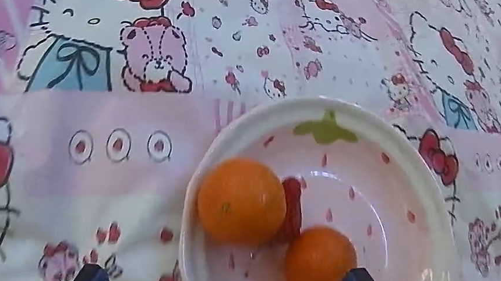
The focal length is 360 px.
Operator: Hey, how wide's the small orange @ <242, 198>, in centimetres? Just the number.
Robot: 4.4
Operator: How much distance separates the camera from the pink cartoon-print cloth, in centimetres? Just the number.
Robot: 18.3
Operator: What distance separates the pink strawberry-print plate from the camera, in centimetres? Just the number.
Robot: 24.9
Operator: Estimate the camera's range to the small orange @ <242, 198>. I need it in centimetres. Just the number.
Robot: 17.0
